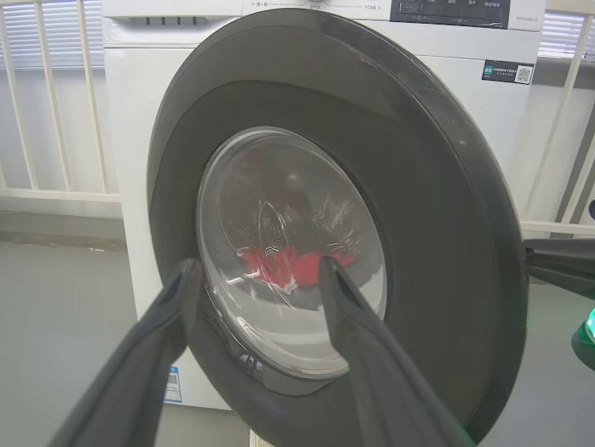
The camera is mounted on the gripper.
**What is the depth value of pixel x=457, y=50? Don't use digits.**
Forty centimetres.

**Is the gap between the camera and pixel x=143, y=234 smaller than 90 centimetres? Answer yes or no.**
Yes.

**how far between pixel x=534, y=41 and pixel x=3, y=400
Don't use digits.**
One hundred eighteen centimetres.

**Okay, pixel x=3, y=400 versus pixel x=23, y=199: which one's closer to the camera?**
Pixel x=3, y=400.

